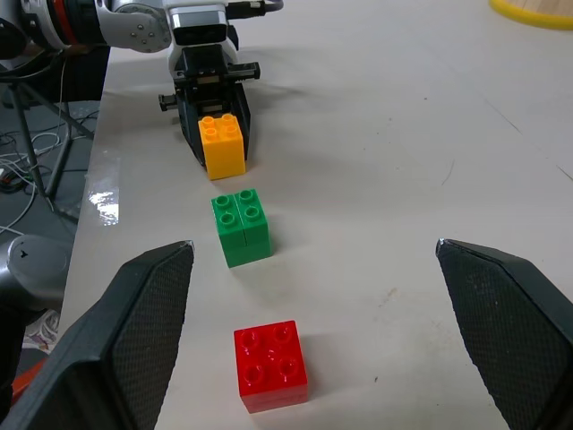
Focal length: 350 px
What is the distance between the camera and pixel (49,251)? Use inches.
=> 15.8 inches
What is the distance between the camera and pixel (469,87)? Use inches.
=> 14.6 inches
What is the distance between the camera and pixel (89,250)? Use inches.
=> 9.8 inches
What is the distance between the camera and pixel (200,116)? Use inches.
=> 12.5 inches
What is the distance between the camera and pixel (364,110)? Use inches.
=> 13.6 inches
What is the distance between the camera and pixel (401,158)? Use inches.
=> 11.7 inches
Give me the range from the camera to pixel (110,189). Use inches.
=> 11.4 inches
